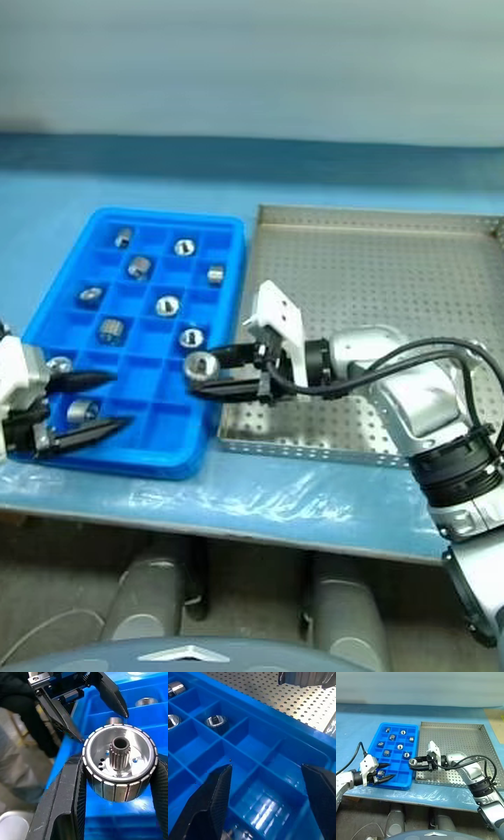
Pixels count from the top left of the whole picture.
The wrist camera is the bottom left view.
**Question:** I want to know how far the shiny ribbed roller at (119, 761) is from the camera. (Unit: mm)
**Answer:** Around 79 mm.

**Question:** 20 mm of clearance, enough for the shiny ribbed roller at (119, 761)? Reply YES or NO.
**Answer:** NO.

